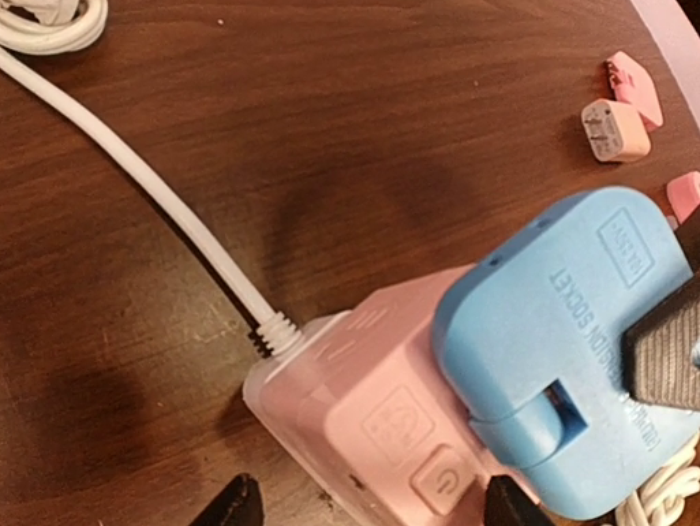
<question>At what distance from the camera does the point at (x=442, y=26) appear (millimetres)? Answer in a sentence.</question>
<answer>The point at (x=442, y=26) appears at a camera distance of 253mm.</answer>
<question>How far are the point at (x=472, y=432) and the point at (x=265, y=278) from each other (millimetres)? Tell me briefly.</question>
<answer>Straight-line distance, the point at (x=472, y=432) to the point at (x=265, y=278): 107mm.</answer>
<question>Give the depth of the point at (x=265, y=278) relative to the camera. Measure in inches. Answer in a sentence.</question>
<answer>From where the picture was taken, the point at (x=265, y=278) is about 7.0in away.</answer>
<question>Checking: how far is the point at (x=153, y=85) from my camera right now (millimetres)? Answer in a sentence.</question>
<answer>Measured from the camera, the point at (x=153, y=85) is 174mm away.</answer>
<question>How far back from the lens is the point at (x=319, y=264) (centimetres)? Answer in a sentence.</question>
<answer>The range from the camera to the point at (x=319, y=264) is 18.7cm.</answer>
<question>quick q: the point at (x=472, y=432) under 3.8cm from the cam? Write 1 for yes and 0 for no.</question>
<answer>0</answer>
